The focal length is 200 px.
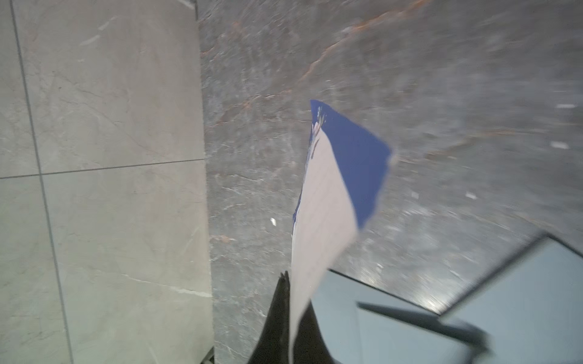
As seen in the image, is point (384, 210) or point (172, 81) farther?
point (172, 81)

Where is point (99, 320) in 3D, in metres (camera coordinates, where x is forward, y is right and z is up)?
(0.307, -0.290, -0.208)

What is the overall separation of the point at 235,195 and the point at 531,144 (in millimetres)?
315

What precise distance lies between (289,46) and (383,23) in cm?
10.1

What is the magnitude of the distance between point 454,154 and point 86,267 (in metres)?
0.467

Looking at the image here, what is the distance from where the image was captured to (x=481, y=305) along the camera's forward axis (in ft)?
0.562

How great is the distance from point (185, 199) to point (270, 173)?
0.730ft

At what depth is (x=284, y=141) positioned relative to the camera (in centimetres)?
25.7

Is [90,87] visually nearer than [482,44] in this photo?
No

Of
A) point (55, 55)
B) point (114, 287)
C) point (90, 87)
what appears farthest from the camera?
point (114, 287)

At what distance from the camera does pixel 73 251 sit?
0.912ft

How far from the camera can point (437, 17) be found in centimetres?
16.5

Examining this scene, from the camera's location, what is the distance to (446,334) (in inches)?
7.38

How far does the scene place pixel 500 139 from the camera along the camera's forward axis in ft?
0.510

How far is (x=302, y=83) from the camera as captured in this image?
0.234m

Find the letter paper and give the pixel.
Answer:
[325,201]

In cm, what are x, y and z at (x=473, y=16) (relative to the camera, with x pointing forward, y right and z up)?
(15.4, 13.9, 11.2)

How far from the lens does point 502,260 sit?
16.2cm
